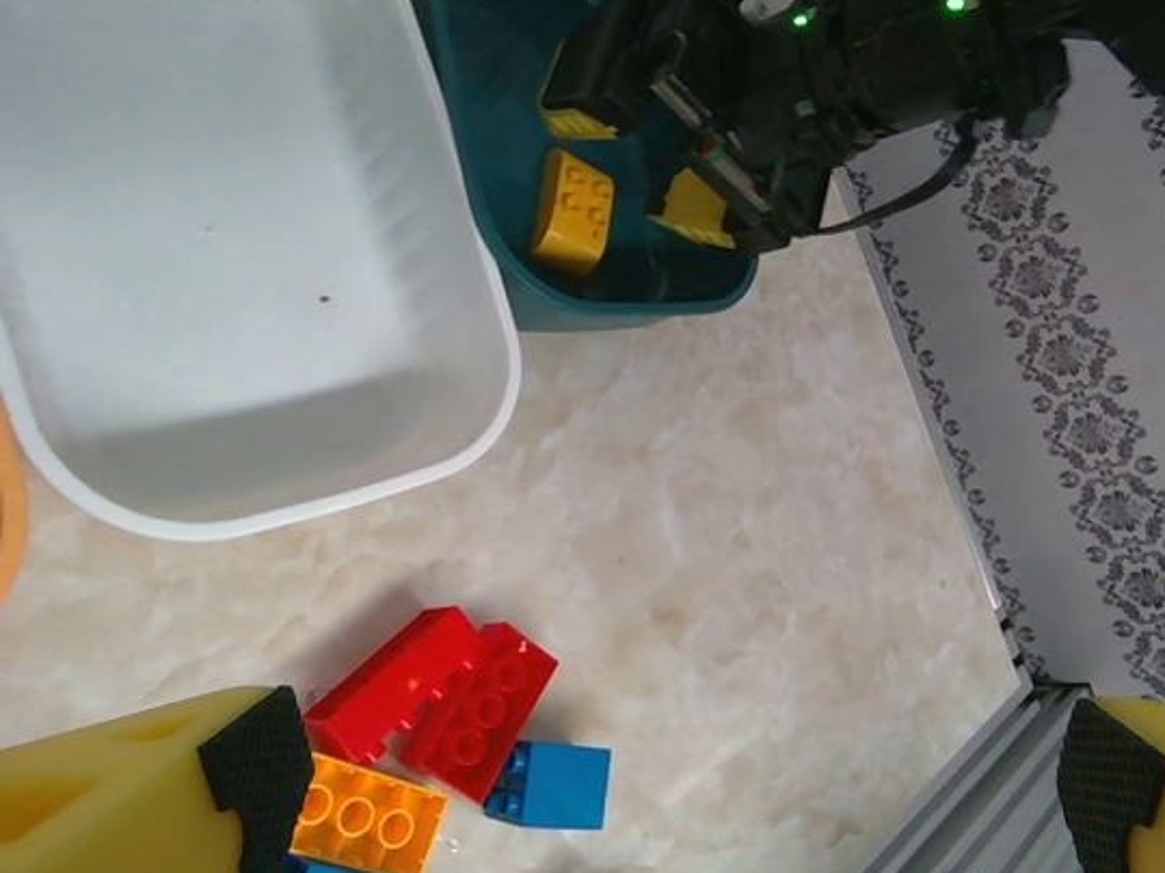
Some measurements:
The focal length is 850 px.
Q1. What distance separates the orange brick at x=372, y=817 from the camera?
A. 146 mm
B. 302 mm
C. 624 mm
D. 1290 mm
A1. B

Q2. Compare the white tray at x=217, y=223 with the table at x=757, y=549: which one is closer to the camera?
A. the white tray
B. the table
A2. A

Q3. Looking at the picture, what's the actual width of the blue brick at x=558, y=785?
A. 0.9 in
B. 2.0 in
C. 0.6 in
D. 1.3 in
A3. D

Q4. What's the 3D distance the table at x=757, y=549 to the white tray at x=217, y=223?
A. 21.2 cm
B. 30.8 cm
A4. B

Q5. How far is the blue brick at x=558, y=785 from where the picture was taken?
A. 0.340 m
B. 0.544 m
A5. A

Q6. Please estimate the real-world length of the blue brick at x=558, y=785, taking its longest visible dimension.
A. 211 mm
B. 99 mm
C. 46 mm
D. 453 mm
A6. C

